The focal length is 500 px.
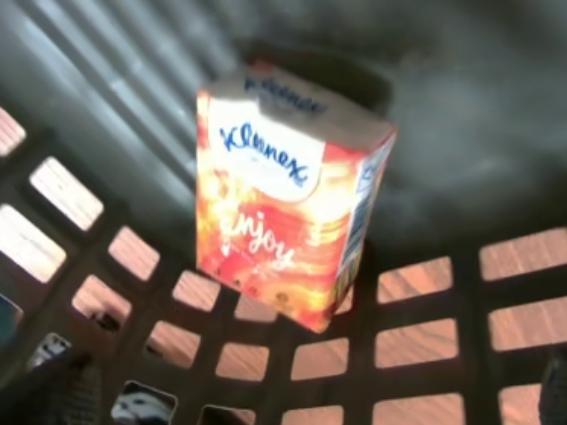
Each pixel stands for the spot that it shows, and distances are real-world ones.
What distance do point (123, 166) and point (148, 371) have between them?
0.07 metres

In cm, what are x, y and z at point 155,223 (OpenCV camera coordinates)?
(-4.9, 0.4, 19.3)

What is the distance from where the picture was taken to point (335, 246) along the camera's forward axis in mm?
140

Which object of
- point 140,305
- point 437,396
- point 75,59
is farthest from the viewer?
point 140,305

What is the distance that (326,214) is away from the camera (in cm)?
13.4

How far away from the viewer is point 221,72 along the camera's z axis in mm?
152

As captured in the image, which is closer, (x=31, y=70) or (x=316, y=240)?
(x=316, y=240)

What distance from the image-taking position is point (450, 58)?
0.13 meters

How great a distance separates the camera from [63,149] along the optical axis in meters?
0.17

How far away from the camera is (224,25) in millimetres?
141

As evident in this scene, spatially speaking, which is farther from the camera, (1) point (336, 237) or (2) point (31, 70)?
(2) point (31, 70)

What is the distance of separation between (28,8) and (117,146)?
0.05 meters

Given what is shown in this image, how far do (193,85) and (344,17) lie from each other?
53 millimetres

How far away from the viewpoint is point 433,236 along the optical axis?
0.542 ft

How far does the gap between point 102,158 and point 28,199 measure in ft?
0.10

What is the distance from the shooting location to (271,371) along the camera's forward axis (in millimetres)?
172

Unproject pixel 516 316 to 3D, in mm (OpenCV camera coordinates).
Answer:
(63, 28, 132)
